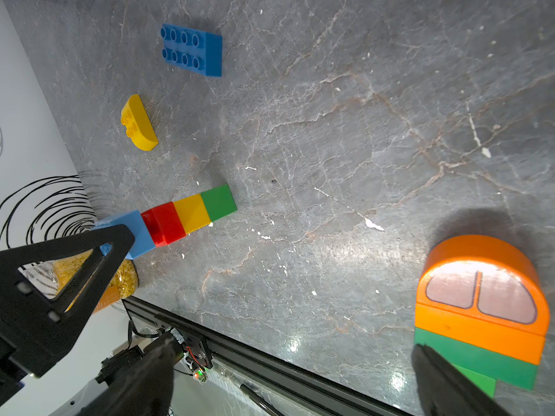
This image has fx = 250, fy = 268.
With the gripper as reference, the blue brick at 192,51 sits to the left.
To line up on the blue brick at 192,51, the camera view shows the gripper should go up.
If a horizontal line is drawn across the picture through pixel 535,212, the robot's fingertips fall below it.
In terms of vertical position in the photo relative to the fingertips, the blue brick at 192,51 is further up.
